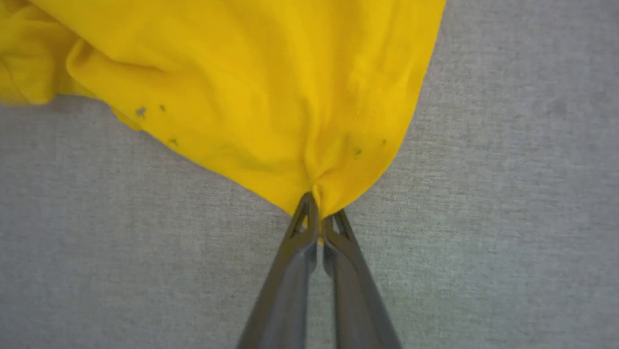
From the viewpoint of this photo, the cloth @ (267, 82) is 10.1 cm away.
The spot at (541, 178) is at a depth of 9.6 cm.
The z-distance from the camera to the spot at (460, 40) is 9.9 cm.
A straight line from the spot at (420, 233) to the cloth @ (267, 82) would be 8.4 cm long.
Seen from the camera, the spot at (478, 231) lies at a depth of 9.9 cm.
